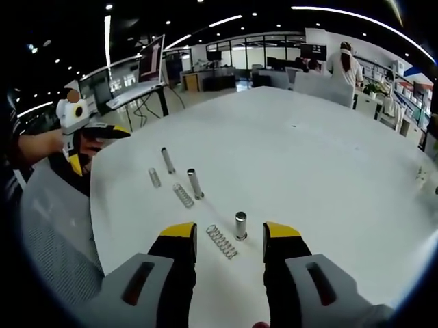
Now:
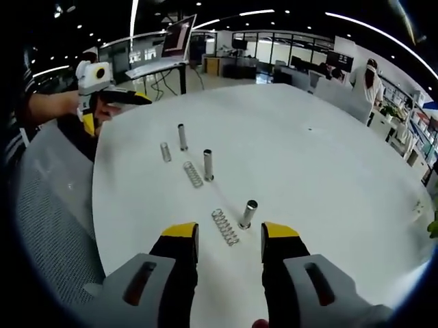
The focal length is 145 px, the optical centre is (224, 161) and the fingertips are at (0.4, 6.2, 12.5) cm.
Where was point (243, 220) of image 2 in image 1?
[238, 232]
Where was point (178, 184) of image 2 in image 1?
[170, 207]
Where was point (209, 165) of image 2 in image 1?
[196, 184]
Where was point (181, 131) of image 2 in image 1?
[165, 155]
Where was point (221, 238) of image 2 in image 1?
[219, 252]
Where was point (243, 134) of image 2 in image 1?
[227, 146]
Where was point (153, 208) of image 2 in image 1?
[150, 233]
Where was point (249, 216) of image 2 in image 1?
[242, 227]
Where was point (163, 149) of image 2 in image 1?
[152, 175]
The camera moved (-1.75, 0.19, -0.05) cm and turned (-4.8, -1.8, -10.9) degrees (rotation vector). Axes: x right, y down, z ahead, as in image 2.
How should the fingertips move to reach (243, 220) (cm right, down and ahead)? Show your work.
Match in image 1: (238, 232)
Lens distortion: too large to triangulate
Estimated depth ≈ 16.7 cm
Right of the camera ≈ 2.3 cm
Down from the camera ≈ 7.2 cm
Offset = (right, down, depth) - fingertips = (2.3, 7.2, 16.7) - (0.4, 6.2, 12.5) = (1.9, 1.0, 4.2) cm
Would the fingertips close on that exact spot? no
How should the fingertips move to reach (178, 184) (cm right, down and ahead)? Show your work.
Match in image 1: (170, 207)
Lens distortion: small
Corrected for the turn = (170, 207) rotated by (4.8, 1.8, 10.9) degrees = (170, 183)
Parallax in x = 170 - 178 = -8 px, too small to triangulate
Estimated depth ≈ 22.7 cm
Right of the camera ≈ -7.6 cm
Down from the camera ≈ 3.6 cm
Offset = (right, down, depth) - fingertips = (-7.6, 3.6, 22.7) - (0.4, 6.2, 12.5) = (-8.0, -2.6, 10.2) cm
Would the fingertips close on that exact spot? no
